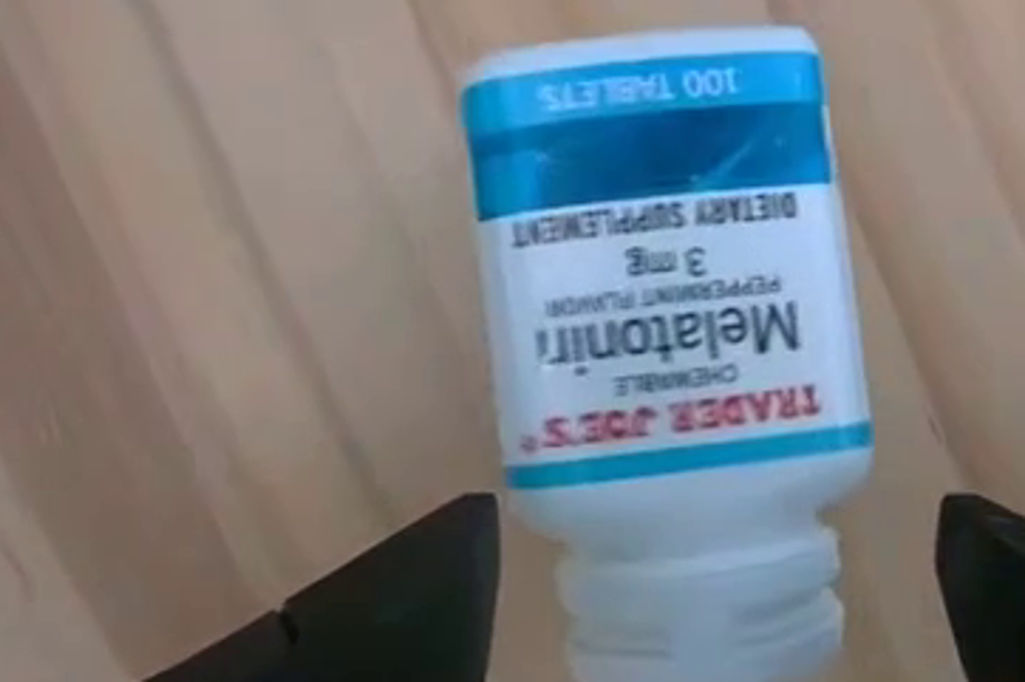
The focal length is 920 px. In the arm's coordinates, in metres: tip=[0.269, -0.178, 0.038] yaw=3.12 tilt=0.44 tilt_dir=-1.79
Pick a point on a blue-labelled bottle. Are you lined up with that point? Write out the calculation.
Blue-labelled bottle: at (669, 352)
Going straight down, the gripper lands at: (730, 526)
Error right in the image ≈ -0.008 m
Error up in the image ≈ 0.020 m
Image right, in the arm's axes = (cos(yaw), sin(yaw)) = (cos(3.12), sin(3.12)) = (-1.000, 0.022)
Image up, in the arm's axes = (-sin(yaw), cos(yaw)) = (-0.022, -1.000)
Move = error right × image right + error up × image up = -0.008 × (-1.000, 0.022) + 0.020 × (-0.022, -1.000) = (0.008, -0.020) m
New position = tip + move = (0.269, -0.178) + (0.008, -0.020) = (0.277, -0.198) m
Distance to move = √(0.008² + (-0.020)²) = 0.022 m
Lined up (within 0.02 m)? 0.022 ≥ 0.02, so no
